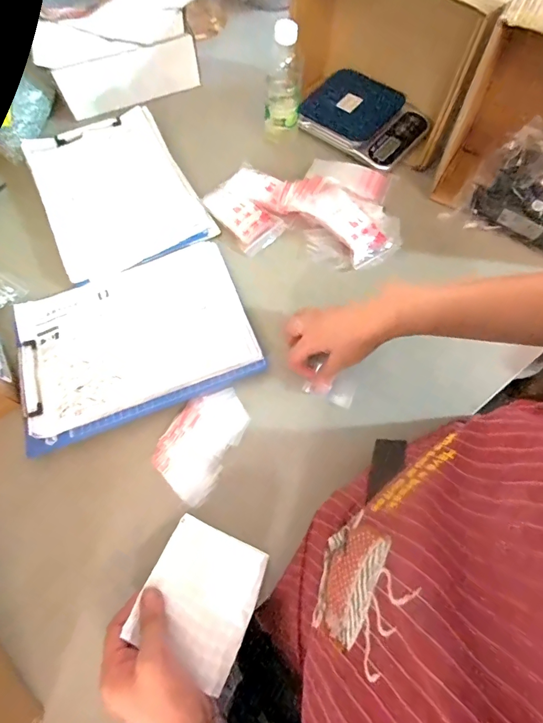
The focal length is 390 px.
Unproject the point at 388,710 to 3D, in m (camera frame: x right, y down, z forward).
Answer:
(0.058, 0.171, 0.190)

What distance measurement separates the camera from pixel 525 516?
0.630 feet

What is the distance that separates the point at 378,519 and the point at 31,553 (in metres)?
0.397

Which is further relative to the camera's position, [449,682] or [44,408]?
[44,408]

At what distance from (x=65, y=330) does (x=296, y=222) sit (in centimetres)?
37.3

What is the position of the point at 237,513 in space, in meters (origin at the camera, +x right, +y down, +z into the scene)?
(-0.039, 0.174, 0.443)

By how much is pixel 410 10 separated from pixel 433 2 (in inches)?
1.56

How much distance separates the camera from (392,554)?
0.767 ft

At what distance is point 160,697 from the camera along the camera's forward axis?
1.041 feet

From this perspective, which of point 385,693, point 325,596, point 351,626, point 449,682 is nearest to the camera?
point 449,682

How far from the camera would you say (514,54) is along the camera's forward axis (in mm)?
464

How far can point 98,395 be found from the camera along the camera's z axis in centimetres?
49.1

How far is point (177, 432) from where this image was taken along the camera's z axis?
0.471 m

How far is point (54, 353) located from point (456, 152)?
63.4 cm

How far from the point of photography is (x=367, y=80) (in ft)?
2.239

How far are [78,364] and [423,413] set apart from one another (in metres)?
0.453

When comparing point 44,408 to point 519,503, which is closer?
point 519,503

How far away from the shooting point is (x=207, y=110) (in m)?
0.773

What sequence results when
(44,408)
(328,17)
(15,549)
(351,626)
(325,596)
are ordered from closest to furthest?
(351,626) < (325,596) < (15,549) < (44,408) < (328,17)

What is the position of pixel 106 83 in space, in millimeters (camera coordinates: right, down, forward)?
(-291, -491, 684)

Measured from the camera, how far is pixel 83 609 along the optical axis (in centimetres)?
42.9

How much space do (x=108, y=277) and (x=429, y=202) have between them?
20.04 inches

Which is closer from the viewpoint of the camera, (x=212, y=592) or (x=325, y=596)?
(x=325, y=596)
